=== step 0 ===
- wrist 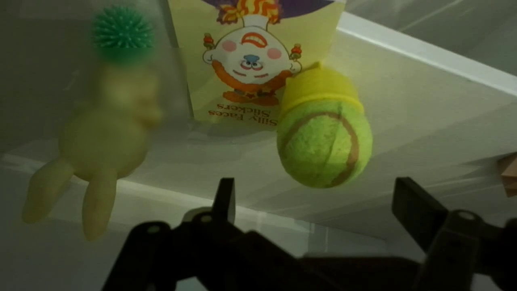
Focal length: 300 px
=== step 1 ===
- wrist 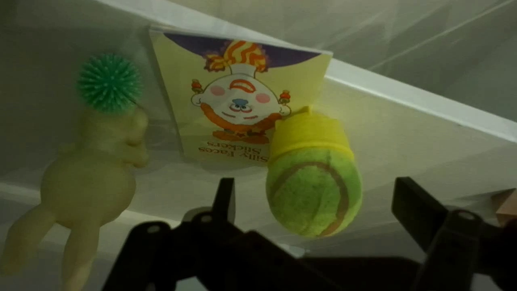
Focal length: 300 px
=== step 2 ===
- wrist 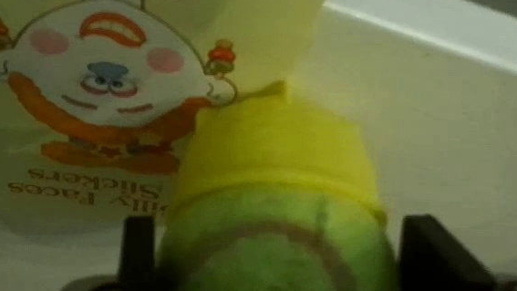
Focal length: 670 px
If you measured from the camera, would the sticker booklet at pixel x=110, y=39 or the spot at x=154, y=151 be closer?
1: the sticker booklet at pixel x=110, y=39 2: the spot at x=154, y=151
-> 1
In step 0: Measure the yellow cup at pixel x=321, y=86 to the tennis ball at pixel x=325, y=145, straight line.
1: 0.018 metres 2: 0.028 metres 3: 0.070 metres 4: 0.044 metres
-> 4
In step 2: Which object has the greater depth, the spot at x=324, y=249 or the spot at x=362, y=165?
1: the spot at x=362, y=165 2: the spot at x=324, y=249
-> 1
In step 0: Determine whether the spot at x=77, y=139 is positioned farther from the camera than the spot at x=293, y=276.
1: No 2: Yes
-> 2
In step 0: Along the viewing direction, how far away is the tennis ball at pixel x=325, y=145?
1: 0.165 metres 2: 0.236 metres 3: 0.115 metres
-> 1
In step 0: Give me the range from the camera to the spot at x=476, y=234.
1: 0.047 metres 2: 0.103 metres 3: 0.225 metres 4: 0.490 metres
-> 2
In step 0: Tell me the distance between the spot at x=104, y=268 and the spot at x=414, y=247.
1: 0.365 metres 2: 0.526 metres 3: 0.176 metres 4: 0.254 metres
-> 2
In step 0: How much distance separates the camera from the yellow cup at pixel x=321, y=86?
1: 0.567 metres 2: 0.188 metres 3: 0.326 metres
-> 2
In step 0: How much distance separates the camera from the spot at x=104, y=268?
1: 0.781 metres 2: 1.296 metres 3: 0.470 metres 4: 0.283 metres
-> 3
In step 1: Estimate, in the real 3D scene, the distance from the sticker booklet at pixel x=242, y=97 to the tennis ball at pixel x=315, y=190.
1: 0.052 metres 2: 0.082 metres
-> 2
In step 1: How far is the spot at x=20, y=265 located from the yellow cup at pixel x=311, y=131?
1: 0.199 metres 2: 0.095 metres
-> 1
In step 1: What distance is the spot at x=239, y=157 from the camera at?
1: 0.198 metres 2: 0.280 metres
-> 2
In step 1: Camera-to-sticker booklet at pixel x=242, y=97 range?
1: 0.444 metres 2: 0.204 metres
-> 2
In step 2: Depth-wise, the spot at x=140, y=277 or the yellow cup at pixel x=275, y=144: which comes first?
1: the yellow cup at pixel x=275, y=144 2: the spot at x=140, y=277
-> 2
